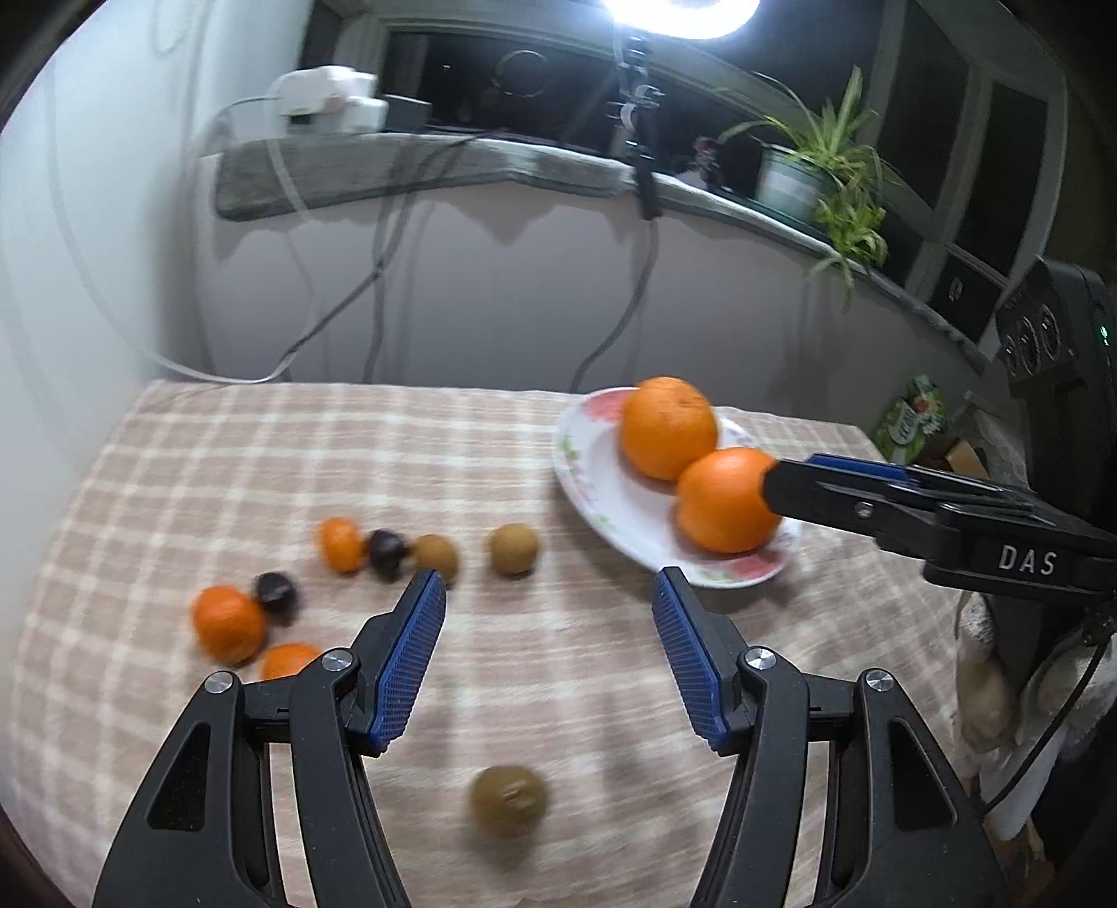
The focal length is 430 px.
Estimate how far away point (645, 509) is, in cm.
27.5
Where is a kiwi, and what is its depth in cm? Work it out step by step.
Position in the image: (514, 547)
Edge pixels: (514, 523), (514, 576)
Size in the image = 576 - 523 = 53 px
Real size ~ 2.8 cm
Distance from the camera = focal length * real size / size in the image = 430 * 2.8 / 53 = 22.7 cm
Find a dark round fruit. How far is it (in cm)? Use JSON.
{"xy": [389, 547], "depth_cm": 20.0}
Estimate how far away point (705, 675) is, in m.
0.07
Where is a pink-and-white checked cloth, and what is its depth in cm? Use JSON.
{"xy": [549, 672], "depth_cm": 18.9}
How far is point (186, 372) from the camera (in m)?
0.35
